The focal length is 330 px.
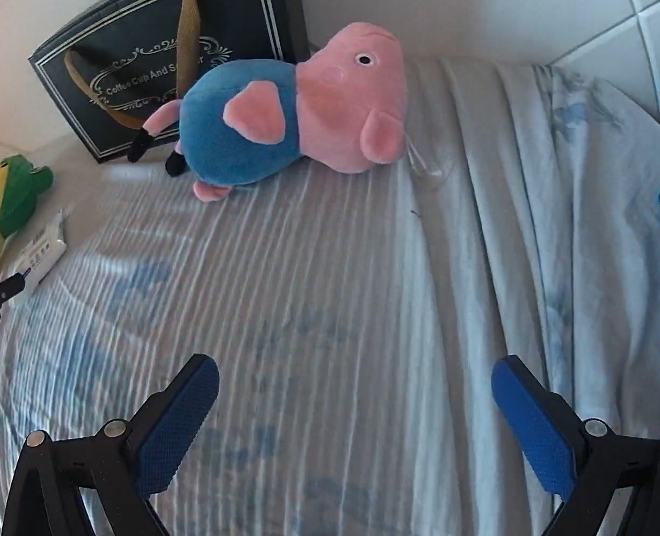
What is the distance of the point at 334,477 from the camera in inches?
6.49

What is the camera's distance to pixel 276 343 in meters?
0.21

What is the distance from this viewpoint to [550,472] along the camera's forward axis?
0.06 m

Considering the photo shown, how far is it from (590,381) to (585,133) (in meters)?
0.25

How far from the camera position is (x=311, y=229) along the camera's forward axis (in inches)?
9.51

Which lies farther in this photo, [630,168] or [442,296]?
[630,168]

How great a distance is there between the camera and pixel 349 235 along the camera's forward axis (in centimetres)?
23.5

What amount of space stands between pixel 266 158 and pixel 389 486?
23.2cm

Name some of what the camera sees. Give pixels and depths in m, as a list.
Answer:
- black gift bag (157, 55): 0.219 m

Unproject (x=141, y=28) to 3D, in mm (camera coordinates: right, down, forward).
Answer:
(-165, -198, 190)

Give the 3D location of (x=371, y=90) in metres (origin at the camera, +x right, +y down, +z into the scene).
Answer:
(0.026, -0.119, 0.198)

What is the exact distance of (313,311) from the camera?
0.701 ft

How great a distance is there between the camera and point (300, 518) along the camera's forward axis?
0.15 m

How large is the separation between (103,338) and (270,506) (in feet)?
0.60

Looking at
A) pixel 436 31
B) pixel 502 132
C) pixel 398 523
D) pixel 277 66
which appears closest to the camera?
pixel 398 523

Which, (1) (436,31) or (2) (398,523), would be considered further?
(1) (436,31)

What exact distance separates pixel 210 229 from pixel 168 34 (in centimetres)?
17.6

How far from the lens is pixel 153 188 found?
11.37 inches
